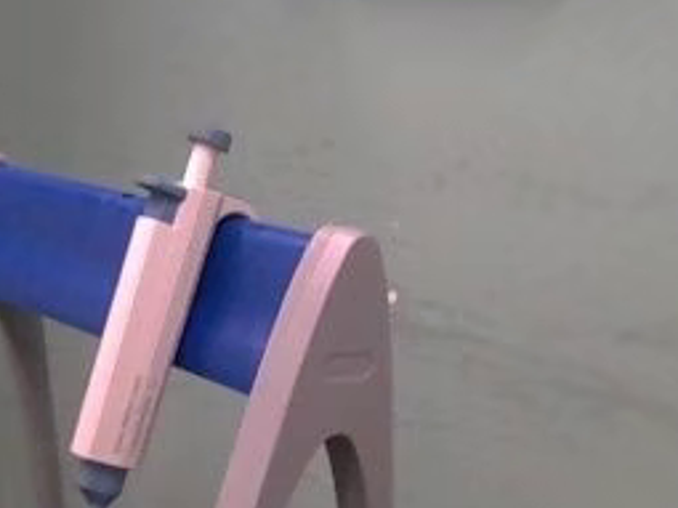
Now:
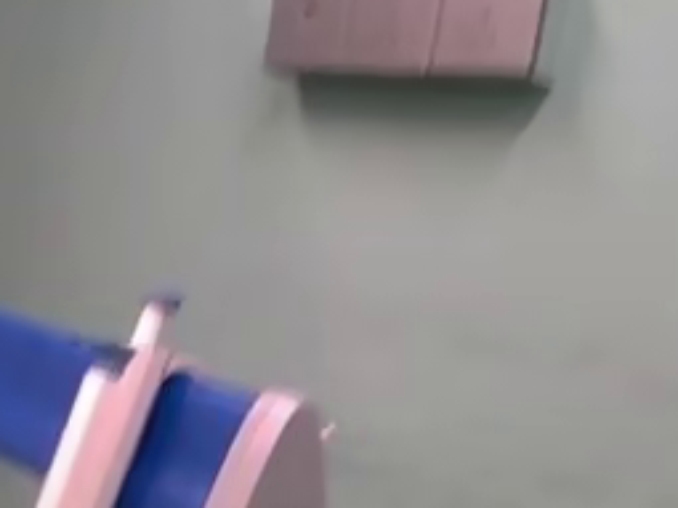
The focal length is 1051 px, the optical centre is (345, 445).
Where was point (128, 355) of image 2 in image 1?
[179, 196]
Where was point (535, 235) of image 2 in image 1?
[603, 71]
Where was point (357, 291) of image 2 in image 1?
[417, 148]
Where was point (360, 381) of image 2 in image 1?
[423, 243]
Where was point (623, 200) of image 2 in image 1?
out of view
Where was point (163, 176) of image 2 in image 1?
[210, 44]
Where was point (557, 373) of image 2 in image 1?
[630, 218]
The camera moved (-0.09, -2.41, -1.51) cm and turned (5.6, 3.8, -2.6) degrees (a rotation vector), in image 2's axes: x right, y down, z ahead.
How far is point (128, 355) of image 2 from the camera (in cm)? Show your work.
Same point in image 1: (179, 196)
Lens distortion: small
With the camera's turn undone = (179, 196) rotated by (-5.6, -3.8, 2.6) degrees = (120, 291)
Shift in y = 291 - 355 = -64 px
Pixels from centre = 291 - 445 = -154 px
Depth = (focal length × move down - pixels from centre × move ahead) / shift = (1051 × (-2.41) - (-154) × (-1.51)) / (-64) = (-2532.91 - 232.54) / (-64) = -2765.45 / (-64) = 43.2 cm
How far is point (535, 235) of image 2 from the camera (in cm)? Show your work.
Same point in image 1: (603, 71)
Lens distortion: small
With the camera's turn undone = (603, 71) rotated by (-5.6, -3.8, 2.6) degrees = (538, 197)
Shift in y = 197 - 235 = -38 px
Pixels from centre = 197 - 445 = -248 px
Depth = (focal length × move down - pixels from centre × move ahead) / shift = (1051 × (-2.41) - (-248) × (-1.51)) / (-38) = (-2532.91 - 374.48) / (-38) = -2907.39 / (-38) = 76.5 cm
